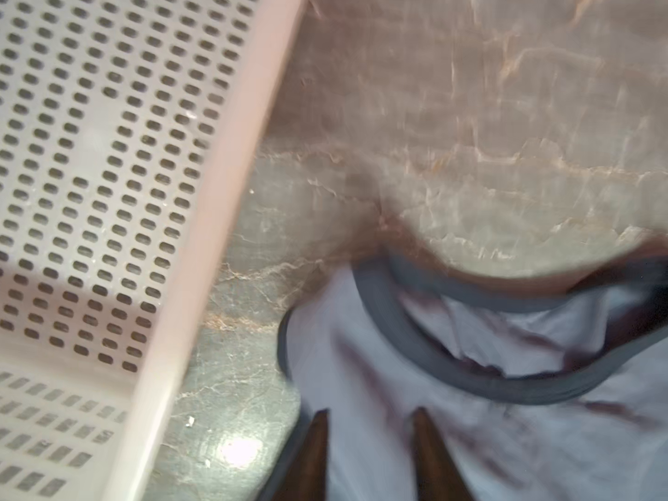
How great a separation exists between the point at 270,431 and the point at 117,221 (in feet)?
0.533

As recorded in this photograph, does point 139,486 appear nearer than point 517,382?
Yes

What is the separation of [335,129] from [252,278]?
109 millimetres

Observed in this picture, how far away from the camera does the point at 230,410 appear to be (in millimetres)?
220

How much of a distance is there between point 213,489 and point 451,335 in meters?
0.189

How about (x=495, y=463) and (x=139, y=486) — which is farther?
(x=495, y=463)

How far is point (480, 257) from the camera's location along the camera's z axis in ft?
0.675

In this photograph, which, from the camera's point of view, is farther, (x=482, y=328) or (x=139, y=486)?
(x=482, y=328)

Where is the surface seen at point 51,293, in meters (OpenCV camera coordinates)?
(-0.178, 0.026, 0.222)

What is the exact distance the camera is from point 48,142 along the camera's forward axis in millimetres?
218

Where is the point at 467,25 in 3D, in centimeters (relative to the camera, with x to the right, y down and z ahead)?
(9.3, -14.6, 20.4)

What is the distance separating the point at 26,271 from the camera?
22.0cm

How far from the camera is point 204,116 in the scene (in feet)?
0.689

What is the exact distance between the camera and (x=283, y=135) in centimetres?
21.4

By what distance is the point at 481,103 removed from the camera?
20.4 centimetres

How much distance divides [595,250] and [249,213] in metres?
0.243

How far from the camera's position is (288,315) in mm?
216

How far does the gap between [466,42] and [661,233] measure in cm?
18.9

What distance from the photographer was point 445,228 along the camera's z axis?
207 millimetres

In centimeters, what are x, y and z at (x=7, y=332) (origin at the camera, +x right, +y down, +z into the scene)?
(-20.3, 4.8, 22.2)

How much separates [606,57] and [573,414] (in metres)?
0.237
